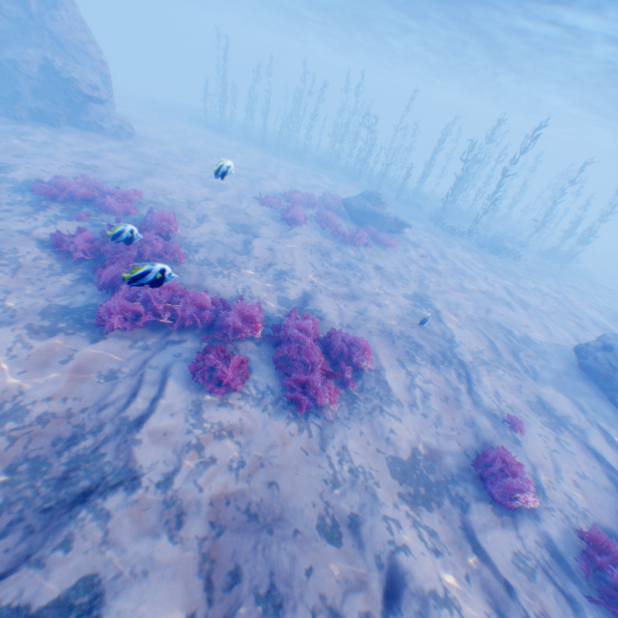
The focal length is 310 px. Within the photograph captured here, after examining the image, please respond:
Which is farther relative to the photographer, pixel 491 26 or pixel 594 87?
pixel 594 87

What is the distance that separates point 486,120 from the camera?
222 feet

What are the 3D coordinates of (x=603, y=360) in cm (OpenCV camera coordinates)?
(996, 175, 1047)

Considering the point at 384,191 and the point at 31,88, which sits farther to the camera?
the point at 384,191

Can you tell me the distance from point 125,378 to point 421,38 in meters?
38.1

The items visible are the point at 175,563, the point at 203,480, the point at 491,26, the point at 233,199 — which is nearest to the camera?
the point at 175,563

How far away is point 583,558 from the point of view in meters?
5.16

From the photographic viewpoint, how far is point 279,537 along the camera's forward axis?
4062 millimetres

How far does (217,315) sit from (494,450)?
22.2ft

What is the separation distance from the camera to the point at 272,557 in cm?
381

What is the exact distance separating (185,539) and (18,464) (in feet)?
8.15

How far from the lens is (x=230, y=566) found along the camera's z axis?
3.62m

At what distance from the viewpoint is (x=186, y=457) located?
4773 millimetres

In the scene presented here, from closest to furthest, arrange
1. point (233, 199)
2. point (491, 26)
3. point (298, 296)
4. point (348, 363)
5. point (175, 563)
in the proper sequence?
point (175, 563) → point (348, 363) → point (298, 296) → point (233, 199) → point (491, 26)

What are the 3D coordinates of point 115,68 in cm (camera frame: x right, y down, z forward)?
(-3591, -4469, 5731)

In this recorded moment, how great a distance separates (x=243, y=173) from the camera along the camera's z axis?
803 inches

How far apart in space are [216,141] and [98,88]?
11.7m

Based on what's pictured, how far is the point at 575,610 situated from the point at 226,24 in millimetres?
85726

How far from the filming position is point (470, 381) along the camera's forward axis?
8.58 meters

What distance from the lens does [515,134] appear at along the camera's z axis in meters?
74.9

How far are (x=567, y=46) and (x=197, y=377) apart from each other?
30.7 metres

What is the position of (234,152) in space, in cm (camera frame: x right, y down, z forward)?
(-611, -1281, 2523)
